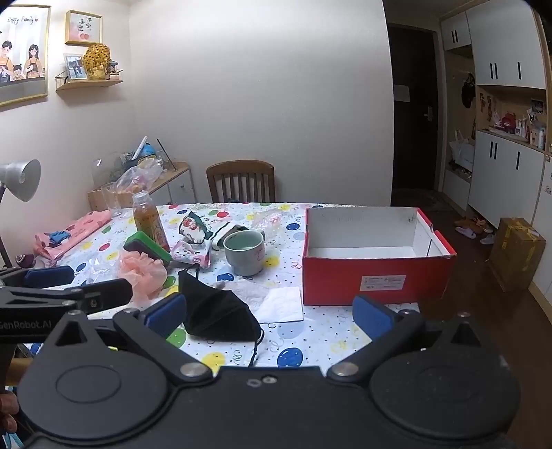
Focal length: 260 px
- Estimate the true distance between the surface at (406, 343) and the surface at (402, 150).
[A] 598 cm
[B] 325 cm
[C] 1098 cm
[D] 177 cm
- B
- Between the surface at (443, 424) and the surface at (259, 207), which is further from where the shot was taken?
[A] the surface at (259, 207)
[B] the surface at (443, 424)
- A
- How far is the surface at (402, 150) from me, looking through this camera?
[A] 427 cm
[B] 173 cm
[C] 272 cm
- C
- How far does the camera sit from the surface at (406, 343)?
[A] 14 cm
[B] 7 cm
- B
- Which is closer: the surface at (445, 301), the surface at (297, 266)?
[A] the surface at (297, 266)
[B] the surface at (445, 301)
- A
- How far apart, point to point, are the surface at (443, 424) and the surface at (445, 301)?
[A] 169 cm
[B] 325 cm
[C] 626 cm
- A
